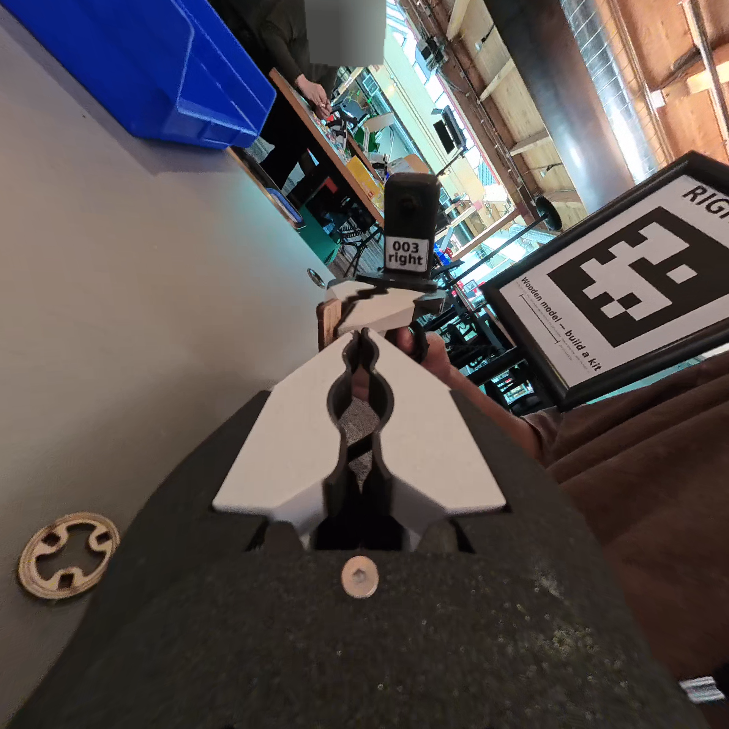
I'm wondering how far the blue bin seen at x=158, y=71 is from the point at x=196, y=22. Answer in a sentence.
The straight-line distance between the point at x=196, y=22 and the blue bin seen at x=158, y=71 is 8.7 inches.
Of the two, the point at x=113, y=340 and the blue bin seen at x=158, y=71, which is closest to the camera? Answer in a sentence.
Of the point at x=113, y=340 and the blue bin seen at x=158, y=71, the lower depth value goes to the point at x=113, y=340.
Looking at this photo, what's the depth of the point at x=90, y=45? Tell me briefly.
The point at x=90, y=45 sits 9.3 inches from the camera.
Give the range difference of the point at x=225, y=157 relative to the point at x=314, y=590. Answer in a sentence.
From the camera, the point at x=225, y=157 is more distant than the point at x=314, y=590 by 14.7 inches.
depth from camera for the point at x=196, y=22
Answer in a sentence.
The distance from the camera to the point at x=196, y=22 is 14.3 inches.
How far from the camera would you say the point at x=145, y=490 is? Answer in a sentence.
Looking through the camera, the point at x=145, y=490 is about 5.1 inches away.
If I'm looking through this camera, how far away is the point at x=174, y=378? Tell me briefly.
The point at x=174, y=378 is at a depth of 6.8 inches.
